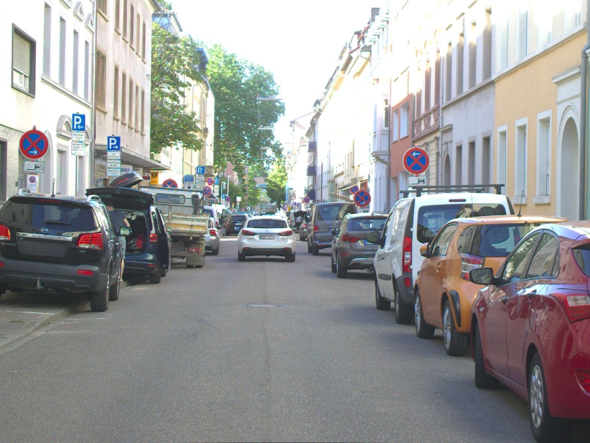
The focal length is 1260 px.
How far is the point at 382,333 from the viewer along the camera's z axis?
16188 mm

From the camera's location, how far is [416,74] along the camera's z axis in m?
52.4

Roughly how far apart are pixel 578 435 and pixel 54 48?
1112 inches

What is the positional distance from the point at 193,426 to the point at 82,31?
3183 centimetres

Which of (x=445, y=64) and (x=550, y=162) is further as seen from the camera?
(x=445, y=64)

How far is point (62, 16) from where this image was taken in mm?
35980

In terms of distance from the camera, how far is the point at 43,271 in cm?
1805

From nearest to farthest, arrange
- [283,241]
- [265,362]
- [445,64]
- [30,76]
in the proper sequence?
[265,362], [30,76], [283,241], [445,64]

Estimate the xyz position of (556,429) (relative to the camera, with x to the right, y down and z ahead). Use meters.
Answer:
(1.66, 1.31, 8.02)

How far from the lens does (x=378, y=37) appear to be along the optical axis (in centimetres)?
7765

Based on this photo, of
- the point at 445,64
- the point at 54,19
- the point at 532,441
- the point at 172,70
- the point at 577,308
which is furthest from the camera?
the point at 172,70

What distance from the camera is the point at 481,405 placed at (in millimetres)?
10098

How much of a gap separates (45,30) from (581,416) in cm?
2728

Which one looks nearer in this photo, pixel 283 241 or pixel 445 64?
pixel 283 241

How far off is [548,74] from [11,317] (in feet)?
48.1

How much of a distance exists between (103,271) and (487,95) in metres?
19.2

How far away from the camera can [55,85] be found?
3465 centimetres

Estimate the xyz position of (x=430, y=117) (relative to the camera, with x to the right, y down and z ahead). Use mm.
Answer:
(5078, -3861, 47420)

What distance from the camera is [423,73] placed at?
49.9 meters

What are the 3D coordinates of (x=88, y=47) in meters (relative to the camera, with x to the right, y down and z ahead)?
(-6.73, -5.64, 41.10)

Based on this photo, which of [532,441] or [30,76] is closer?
[532,441]

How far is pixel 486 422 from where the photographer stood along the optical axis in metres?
9.35

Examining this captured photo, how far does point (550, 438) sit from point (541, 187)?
66.3ft
